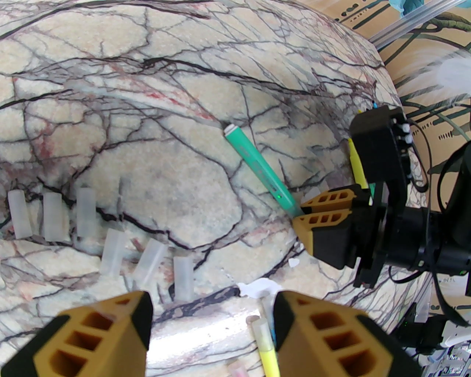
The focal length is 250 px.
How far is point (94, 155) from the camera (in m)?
0.179
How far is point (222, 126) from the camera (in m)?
0.232
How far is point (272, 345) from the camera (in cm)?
19.6
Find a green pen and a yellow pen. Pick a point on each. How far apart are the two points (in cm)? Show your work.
Green pen: at (234, 135), depth ≈ 22.6 cm
Yellow pen: at (260, 327), depth ≈ 20.0 cm
Gap in the image plane ≈ 18.4 cm
Depth gap = 22.6 - 20.0 = 2.6 cm
Straight-line distance = sqrt(gap in the image plane^2 + depth gap^2) = sqrt(18.4^2 + 2.6^2) = 18.6 cm
